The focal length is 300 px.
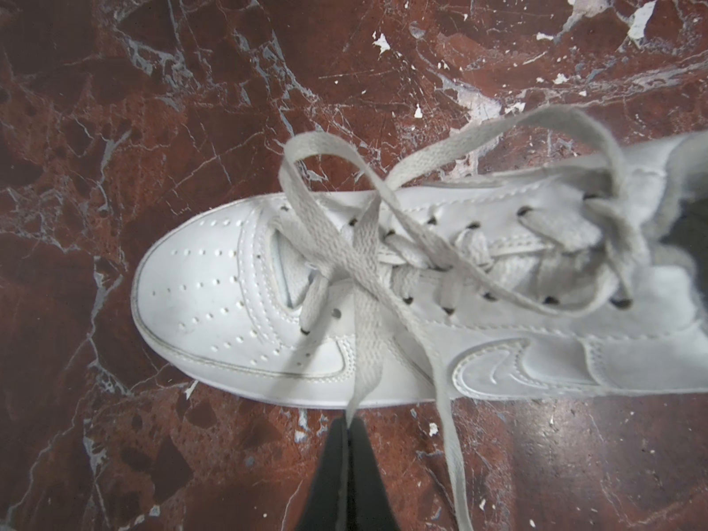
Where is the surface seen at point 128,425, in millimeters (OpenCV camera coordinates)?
(-130, 86, 170)

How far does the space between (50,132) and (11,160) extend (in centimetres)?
3.1

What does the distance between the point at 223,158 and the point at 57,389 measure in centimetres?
16.2

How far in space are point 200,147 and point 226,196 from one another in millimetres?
36

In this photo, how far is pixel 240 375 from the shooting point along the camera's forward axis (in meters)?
0.130

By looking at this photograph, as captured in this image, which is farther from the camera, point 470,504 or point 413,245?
point 470,504

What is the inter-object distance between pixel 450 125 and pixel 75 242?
0.243 metres

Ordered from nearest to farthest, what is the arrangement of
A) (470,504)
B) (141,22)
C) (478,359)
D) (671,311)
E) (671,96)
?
(671,311)
(478,359)
(470,504)
(671,96)
(141,22)

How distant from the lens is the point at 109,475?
0.167m

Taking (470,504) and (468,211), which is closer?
(468,211)

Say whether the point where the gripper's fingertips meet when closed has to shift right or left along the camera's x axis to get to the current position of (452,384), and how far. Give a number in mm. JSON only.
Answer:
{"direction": "right", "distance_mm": 39}

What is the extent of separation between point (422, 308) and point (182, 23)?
23.9 cm

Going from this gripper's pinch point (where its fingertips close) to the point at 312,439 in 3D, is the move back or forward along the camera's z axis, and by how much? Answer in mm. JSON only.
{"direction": "forward", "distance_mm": 70}

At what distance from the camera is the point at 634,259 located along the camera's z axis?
64mm

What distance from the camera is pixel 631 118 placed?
0.178 m

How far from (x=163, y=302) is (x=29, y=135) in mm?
181

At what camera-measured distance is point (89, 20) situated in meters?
0.202

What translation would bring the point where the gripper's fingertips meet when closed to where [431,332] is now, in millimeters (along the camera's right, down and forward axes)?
(28, -29, 7)

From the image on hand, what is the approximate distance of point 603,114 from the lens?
0.179 meters

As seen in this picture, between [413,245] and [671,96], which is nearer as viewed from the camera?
[413,245]

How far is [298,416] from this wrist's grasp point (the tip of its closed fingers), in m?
0.083

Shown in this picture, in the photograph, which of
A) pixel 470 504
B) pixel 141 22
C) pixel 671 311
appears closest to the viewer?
pixel 671 311

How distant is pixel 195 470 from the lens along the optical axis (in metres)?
0.165

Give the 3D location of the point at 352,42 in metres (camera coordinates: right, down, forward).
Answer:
(-0.001, -0.135, 0.191)

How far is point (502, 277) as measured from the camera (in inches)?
3.06

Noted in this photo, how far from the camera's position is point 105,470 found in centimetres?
16.7

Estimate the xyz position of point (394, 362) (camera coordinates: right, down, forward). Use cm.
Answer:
(1.5, 3.4, 11.3)
